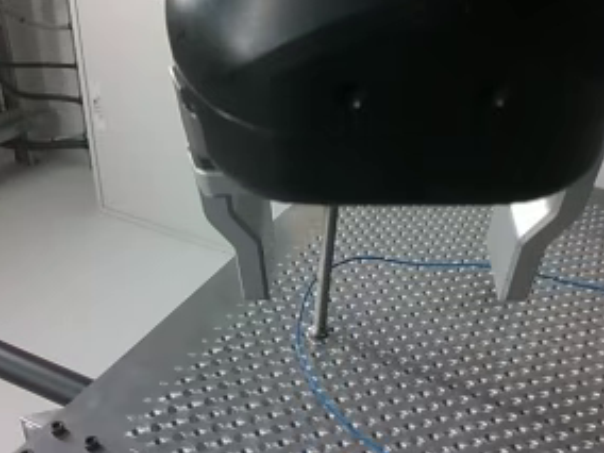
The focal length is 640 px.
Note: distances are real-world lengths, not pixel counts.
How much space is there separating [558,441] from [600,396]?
0.074 metres

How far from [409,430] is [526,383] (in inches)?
4.87

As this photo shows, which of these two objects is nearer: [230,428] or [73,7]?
[230,428]

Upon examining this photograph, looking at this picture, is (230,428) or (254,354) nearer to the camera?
(230,428)

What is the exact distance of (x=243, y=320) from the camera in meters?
0.598

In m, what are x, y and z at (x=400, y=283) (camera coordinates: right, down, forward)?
(0.102, 0.059, 0.662)

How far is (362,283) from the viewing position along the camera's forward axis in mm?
658

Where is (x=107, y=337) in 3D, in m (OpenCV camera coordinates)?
(-0.465, 0.266, 1.568)

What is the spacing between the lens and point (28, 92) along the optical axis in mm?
2186

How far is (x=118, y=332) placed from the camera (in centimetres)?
158.0

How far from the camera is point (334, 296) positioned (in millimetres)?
636

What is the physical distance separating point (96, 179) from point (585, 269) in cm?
161.8

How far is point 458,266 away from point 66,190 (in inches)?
69.18

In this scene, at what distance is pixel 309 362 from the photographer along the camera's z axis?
554 millimetres

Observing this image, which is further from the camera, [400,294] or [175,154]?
[175,154]

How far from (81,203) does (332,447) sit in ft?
5.902

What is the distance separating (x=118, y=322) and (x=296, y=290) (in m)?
1.085

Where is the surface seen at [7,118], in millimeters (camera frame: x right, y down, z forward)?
(-935, -343, 2137)

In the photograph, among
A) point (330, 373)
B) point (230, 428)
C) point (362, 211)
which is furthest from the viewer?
point (362, 211)

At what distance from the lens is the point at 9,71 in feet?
6.999

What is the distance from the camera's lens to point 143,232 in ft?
6.487

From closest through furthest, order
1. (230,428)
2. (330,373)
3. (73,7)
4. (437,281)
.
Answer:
1. (230,428)
2. (330,373)
3. (437,281)
4. (73,7)

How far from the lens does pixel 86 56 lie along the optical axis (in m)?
1.810
